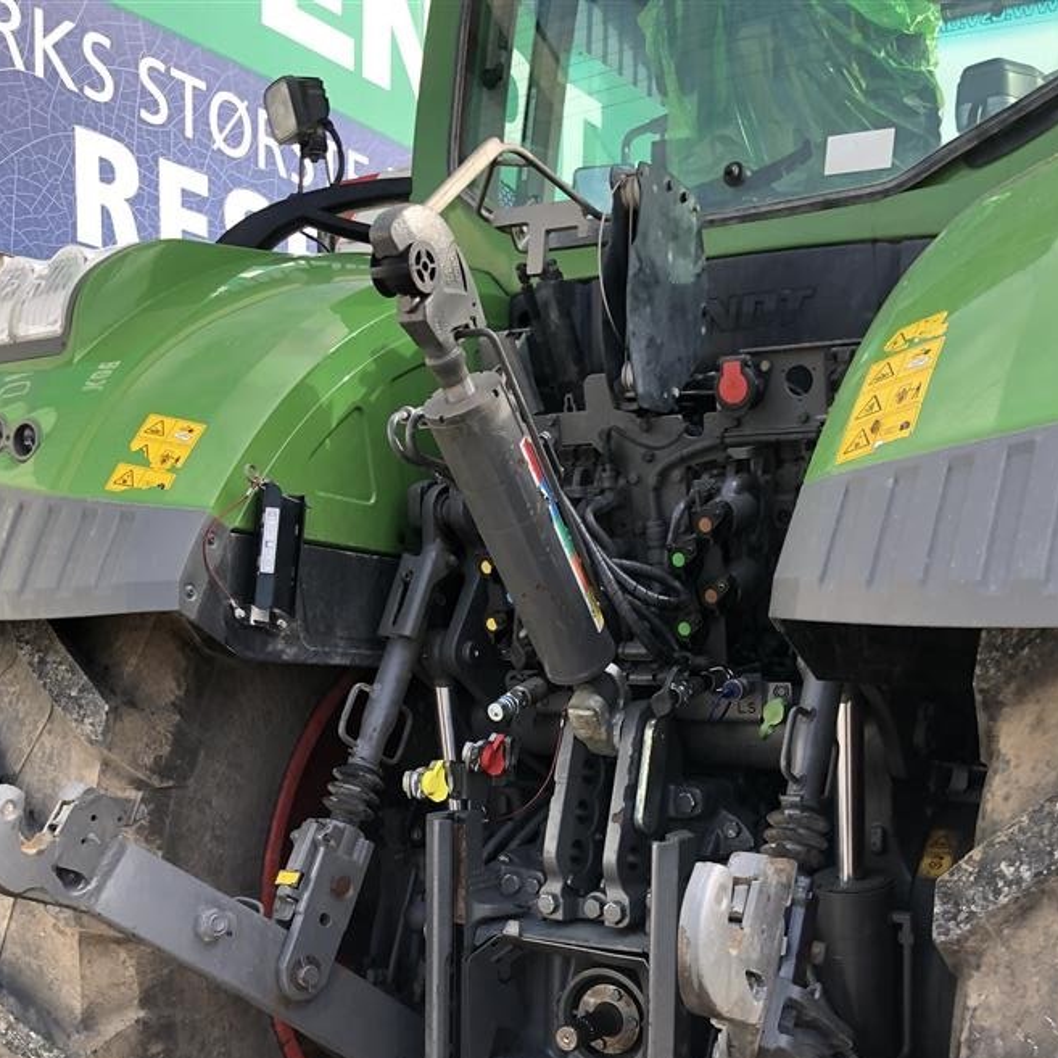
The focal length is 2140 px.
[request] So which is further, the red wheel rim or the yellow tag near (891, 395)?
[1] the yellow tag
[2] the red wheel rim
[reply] 2
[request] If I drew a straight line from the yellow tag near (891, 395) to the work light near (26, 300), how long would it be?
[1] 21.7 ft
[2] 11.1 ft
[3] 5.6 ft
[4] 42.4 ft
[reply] 3
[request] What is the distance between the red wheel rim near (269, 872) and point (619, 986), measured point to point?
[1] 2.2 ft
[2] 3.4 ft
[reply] 1
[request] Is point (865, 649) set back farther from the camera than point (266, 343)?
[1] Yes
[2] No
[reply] 2
